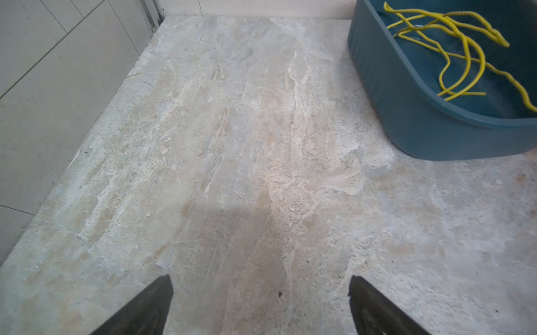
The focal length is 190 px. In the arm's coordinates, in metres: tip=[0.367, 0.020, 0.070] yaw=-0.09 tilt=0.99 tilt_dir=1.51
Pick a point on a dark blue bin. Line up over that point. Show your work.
Dark blue bin: at (468, 127)
Going straight down, the gripper lands at: (261, 289)
Offset right in the image ≈ 0.154 m
Offset up in the image ≈ 0.093 m
Image right, in the arm's axes = (cos(yaw), sin(yaw)) = (cos(-0.09), sin(-0.09)) = (0.996, -0.090)
Image up, in the arm's axes = (-sin(yaw), cos(yaw)) = (0.090, 0.996)
Move = offset right · image right + offset up · image up = 0.154 · (0.996, -0.090) + 0.093 · (0.090, 0.996) = (0.162, 0.079) m
New position = tip + move = (0.367, 0.020) + (0.162, 0.079) = (0.529, 0.099) m
Length of the move = √(0.162² + 0.079²) = 0.180 m
Lined up before moving (within 0.02 m)? 0.180 ≥ 0.02, so no
